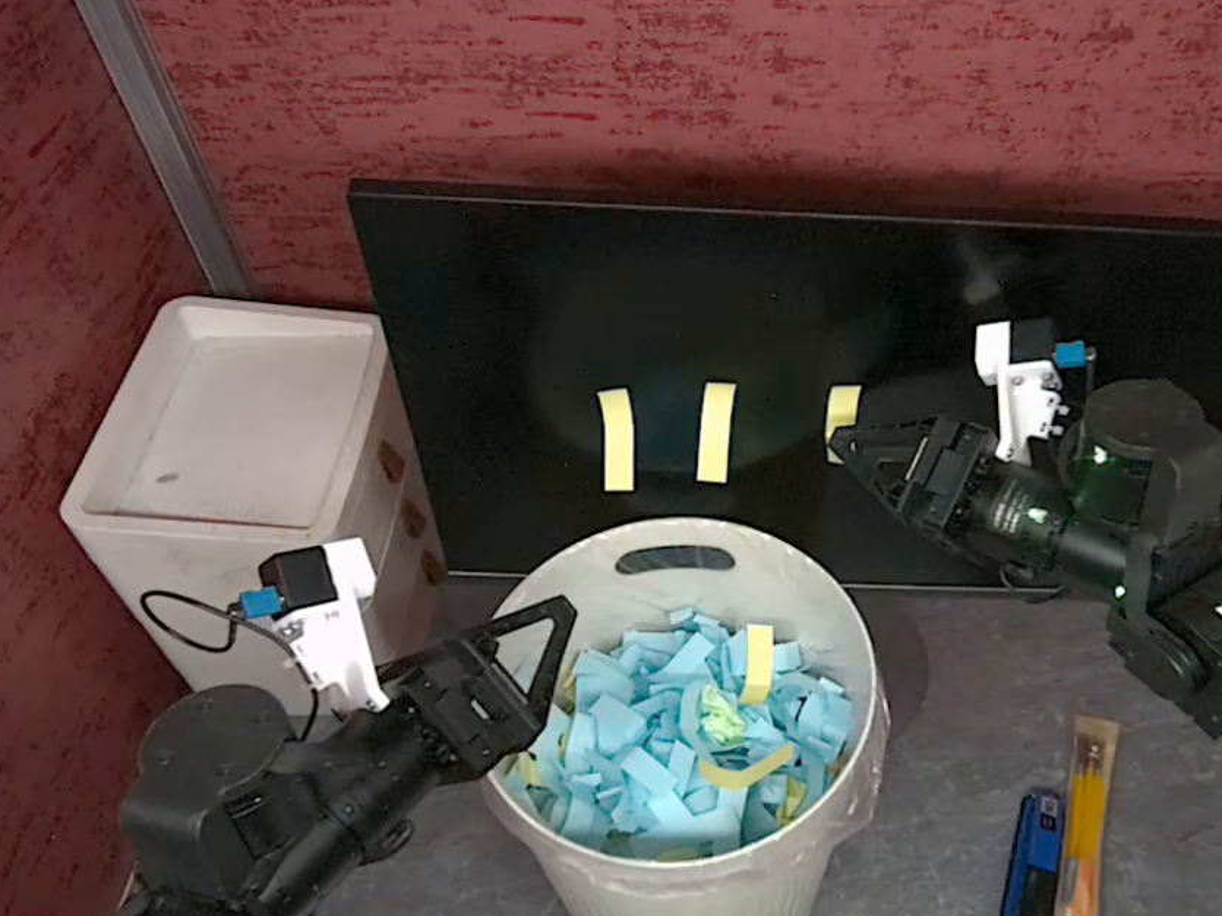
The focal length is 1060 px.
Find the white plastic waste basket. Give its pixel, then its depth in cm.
(697, 771), 71.3 cm
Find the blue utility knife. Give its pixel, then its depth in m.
(1026, 905), 0.861 m
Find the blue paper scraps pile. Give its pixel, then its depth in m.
(700, 735), 0.738 m
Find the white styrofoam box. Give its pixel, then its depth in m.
(243, 436), 0.891 m
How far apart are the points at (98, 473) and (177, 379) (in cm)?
14.6
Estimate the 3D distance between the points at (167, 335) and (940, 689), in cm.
77.5
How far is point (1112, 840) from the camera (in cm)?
91.7
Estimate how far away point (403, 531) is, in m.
0.972
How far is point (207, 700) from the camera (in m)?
0.453
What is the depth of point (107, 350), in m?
0.907
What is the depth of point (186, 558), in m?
0.816
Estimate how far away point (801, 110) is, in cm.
95.9
